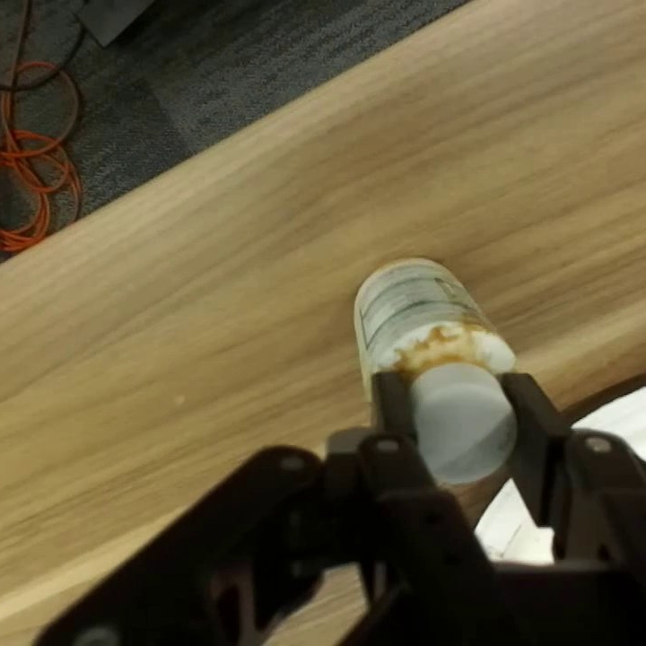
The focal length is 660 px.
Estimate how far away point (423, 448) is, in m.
0.154
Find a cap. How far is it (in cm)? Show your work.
Position in the image: (462, 409)
Endpoints: (453, 363), (475, 479)
Span in the image = sqrt((475 - 453)**2 + (479 - 363)**2) = 118 px
Real span ~ 2.8 cm
Depth = focal length * real span / span in the image = 660 * 2.8 / 118 = 15.7 cm
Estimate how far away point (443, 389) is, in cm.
15.0
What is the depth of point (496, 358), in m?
0.167
